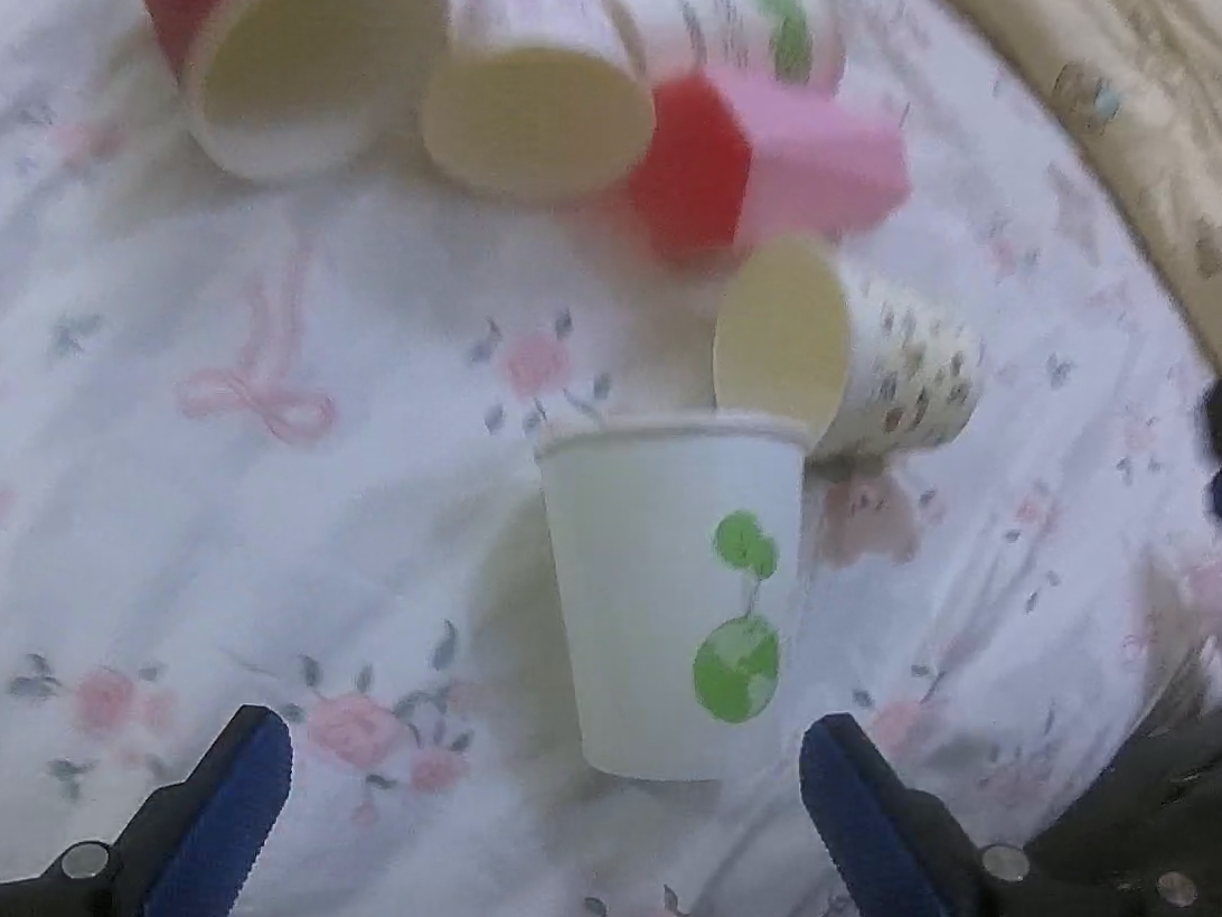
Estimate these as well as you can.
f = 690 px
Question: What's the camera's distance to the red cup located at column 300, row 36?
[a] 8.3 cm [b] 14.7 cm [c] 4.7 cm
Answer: b

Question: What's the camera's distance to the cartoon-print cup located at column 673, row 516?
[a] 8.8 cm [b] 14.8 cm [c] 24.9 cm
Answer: b

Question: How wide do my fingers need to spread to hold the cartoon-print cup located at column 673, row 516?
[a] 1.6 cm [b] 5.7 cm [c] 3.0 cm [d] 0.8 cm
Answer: b

